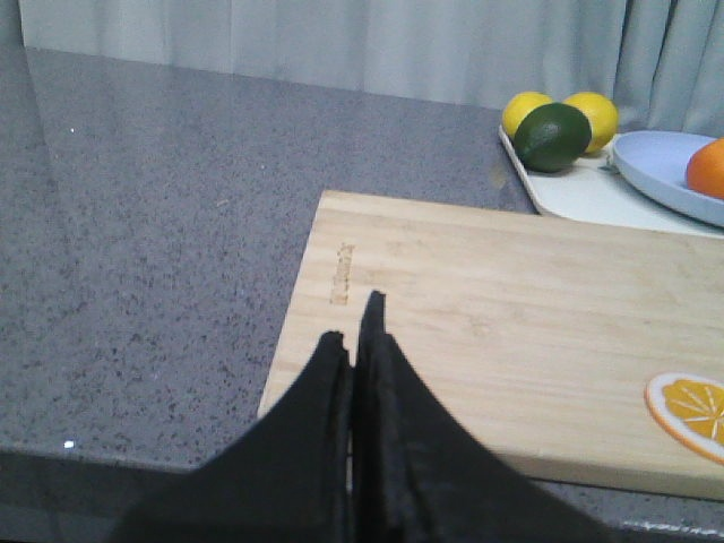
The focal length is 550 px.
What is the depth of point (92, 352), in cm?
28.0
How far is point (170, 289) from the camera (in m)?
0.332
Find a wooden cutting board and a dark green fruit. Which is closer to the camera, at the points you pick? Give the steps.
Wooden cutting board: at (539, 322), depth ≈ 31.6 cm
Dark green fruit: at (554, 135), depth ≈ 53.6 cm
Compare the depths: 31.6 < 53.6
Closer to the camera: wooden cutting board
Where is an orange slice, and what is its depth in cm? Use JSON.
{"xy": [684, 402], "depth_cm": 26.8}
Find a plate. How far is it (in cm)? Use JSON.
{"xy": [649, 157], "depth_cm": 63.0}
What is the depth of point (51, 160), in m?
0.472
